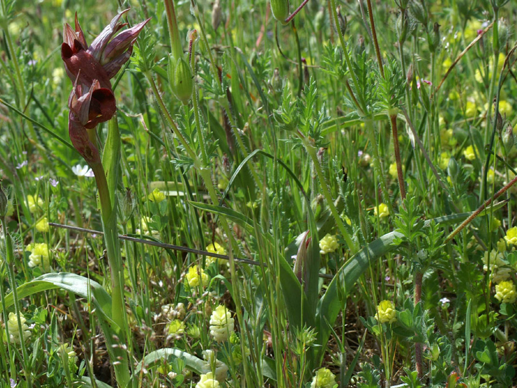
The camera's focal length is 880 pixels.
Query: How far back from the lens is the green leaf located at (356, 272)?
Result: 423 mm
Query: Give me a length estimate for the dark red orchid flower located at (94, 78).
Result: 63 mm
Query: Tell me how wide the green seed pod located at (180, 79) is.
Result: 11 mm
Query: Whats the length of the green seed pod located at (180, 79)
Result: 23 mm
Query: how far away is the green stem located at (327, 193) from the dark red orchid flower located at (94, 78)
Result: 125 mm
